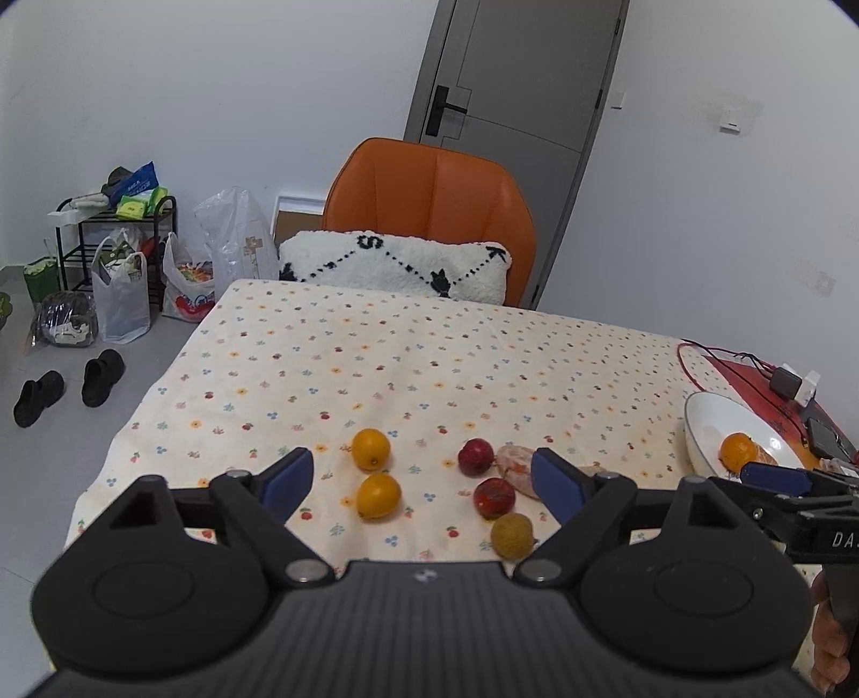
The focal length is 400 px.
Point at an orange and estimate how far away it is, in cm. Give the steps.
Position in the image: (371, 446)
Endpoints: (352, 448), (390, 451)
Apparent span = sqrt((390 - 352)^2 + (451 - 448)^2) = 38 px
Actual span: about 2.3 cm
Depth = focal length * actual span / apparent span = 400 * 2.3 / 38 = 24.2 cm
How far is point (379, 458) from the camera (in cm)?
23.9
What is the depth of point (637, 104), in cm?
128.2
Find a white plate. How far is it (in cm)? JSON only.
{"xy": [714, 415], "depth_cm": 35.9}
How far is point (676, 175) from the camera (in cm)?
113.1
